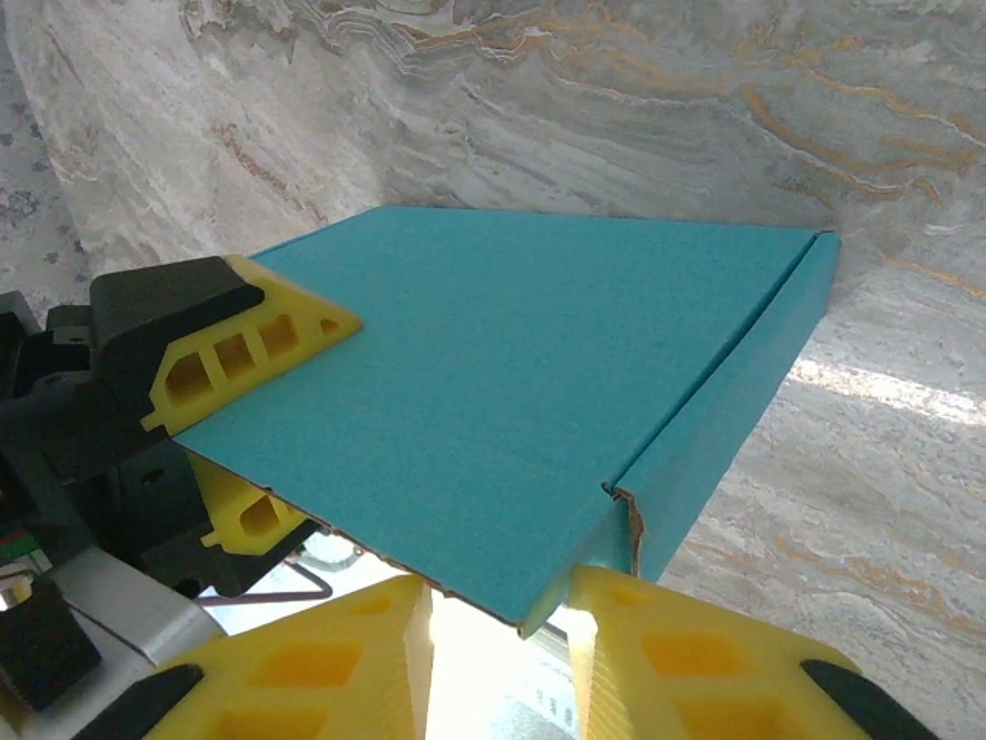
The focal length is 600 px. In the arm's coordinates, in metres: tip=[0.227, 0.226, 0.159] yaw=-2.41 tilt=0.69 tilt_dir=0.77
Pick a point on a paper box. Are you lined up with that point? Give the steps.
Paper box: at (549, 389)
Where the gripper would land if it went straight down: (787, 318)
Gap right in the image: about -0.018 m
Gap up in the image: about 0.014 m, ignoring height (the point only appears below the landing spot because of the viewpoint)
Image right, in the arm's axes = (cos(yaw), sin(yaw)) = (cos(-2.41), sin(-2.41)) = (-0.744, -0.668)
Image up, in the arm's axes = (-sin(yaw), cos(yaw)) = (0.668, -0.744)
Move = gap right * image right + gap up * image up = -0.018 * (-0.744, -0.668) + 0.014 * (0.668, -0.744) = (0.023, 0.002) m
Target = tip + move = (0.227, 0.226) + (0.023, 0.002) = (0.250, 0.228) m
Length of the move = sqrt(0.023^2 + 0.002^2) = 0.023 m
Lined up (within 0.02 m)? 0.023 >= 0.02, so no
